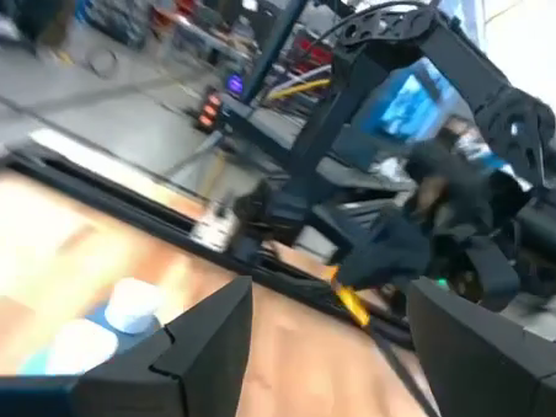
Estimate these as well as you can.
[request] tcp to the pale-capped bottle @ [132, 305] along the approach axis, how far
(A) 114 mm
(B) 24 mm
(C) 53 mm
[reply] A
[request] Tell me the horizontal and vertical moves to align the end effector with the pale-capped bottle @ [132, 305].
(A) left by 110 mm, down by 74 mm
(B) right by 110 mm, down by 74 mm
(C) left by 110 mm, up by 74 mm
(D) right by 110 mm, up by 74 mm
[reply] A
